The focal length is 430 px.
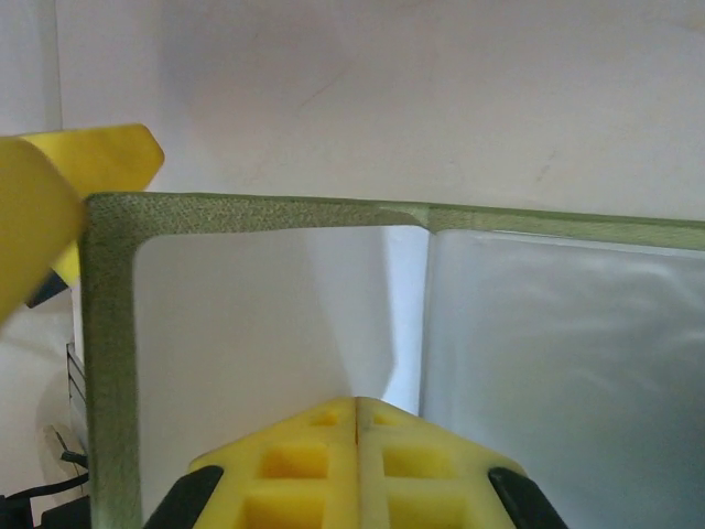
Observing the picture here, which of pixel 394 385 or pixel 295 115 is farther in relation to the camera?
pixel 295 115

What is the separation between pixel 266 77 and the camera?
0.174m

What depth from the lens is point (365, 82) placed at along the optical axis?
13.3cm

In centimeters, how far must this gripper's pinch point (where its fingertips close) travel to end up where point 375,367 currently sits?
1.7

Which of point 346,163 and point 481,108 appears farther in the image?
point 346,163

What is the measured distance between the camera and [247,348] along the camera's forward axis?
8.5 cm

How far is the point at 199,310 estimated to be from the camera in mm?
79

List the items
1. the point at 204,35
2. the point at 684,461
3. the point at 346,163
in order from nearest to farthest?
1. the point at 684,461
2. the point at 346,163
3. the point at 204,35

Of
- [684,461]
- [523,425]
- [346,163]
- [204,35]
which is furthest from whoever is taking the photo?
[204,35]

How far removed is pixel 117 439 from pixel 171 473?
13 millimetres

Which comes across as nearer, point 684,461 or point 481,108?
point 684,461

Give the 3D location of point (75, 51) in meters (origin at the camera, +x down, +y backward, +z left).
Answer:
(-0.209, -0.419, 0.269)

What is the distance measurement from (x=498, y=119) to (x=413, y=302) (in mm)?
50

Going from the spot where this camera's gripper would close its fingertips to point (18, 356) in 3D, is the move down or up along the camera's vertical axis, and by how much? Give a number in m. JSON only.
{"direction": "down", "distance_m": 0.079}

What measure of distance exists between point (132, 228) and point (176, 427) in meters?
0.036

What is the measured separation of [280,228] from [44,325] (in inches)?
23.28

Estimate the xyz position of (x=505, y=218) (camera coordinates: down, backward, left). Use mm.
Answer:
(-11, -102, -37)

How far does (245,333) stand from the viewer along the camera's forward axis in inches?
3.33

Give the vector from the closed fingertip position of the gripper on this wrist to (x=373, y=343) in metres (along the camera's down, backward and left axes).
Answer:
(-0.014, -0.013, -0.004)

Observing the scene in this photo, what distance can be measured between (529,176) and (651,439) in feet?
0.192

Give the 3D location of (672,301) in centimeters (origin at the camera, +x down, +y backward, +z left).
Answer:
(0.7, -7.9, -6.0)

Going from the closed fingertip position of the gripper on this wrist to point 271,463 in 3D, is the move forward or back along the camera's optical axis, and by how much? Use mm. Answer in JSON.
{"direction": "back", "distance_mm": 22}

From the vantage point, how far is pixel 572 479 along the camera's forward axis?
9.5cm

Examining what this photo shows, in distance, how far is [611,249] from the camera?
86 millimetres

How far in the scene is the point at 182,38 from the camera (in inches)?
9.07

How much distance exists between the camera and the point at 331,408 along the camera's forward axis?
3.33 inches
